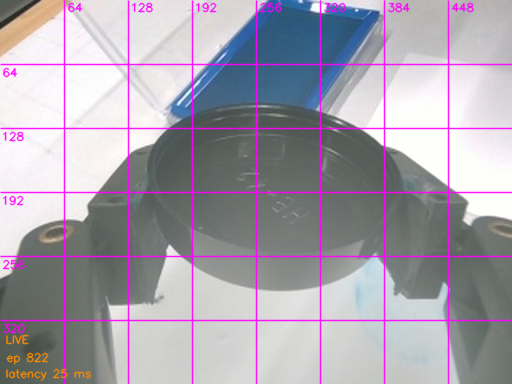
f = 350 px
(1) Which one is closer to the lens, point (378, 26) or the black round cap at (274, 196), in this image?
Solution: The black round cap at (274, 196)
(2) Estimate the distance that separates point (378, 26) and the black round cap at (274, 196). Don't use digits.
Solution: Twenty centimetres
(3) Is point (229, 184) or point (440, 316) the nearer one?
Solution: Point (229, 184)
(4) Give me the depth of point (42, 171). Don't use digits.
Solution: Twenty-three centimetres
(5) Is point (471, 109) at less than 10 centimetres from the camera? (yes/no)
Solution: No
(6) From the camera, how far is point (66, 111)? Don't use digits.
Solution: Twenty-six centimetres
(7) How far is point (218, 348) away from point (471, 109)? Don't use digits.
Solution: Nineteen centimetres
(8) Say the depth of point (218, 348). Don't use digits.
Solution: Fifteen centimetres
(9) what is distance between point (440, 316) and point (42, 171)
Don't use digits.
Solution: Twenty-four centimetres
